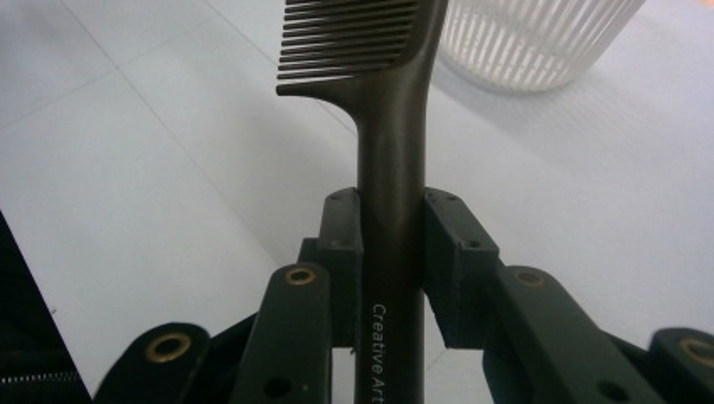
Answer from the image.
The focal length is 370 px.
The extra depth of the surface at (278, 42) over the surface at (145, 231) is 71 mm.
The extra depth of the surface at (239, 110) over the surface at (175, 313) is 63 mm.
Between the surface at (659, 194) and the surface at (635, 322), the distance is 85 mm.
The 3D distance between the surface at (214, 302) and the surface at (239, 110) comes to 134 mm.
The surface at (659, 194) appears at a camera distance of 223 mm.
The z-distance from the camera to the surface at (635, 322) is 189 mm.
